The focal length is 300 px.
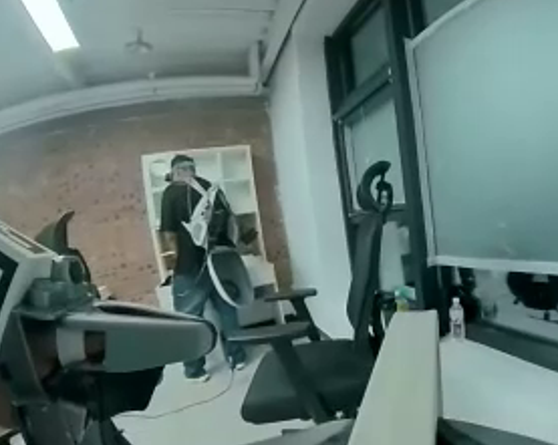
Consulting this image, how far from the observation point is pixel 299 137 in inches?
99.42

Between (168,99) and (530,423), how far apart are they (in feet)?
12.50

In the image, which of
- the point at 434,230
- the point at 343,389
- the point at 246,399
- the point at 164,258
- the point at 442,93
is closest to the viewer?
the point at 343,389

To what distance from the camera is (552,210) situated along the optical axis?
80.3 centimetres

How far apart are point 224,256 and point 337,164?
1.11m

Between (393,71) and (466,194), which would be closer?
(466,194)

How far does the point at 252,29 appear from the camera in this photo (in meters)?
2.79

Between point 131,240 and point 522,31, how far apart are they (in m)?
3.43

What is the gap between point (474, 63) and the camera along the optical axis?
1113 mm

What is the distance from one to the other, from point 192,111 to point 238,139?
1.851 ft

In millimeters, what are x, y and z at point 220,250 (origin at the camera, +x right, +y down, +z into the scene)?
(-403, 188, 2207)

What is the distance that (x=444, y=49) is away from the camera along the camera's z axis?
50.71 inches

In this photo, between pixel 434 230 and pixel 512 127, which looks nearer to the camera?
pixel 512 127

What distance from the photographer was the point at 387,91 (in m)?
1.79

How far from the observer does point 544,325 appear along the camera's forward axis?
0.89 m

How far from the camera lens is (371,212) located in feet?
3.19

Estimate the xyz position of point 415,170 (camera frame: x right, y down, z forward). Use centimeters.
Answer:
(70.9, -30.2, 152.7)

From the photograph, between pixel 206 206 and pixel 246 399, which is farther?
pixel 206 206

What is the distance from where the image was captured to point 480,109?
1.11 meters

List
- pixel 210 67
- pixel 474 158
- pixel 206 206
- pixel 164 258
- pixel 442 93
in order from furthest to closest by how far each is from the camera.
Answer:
pixel 210 67 > pixel 164 258 > pixel 206 206 > pixel 442 93 > pixel 474 158

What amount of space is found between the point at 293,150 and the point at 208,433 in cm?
218.8

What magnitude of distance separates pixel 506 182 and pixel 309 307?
2.28m

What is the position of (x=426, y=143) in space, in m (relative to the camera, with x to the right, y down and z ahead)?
(0.756, -0.450, 1.508)
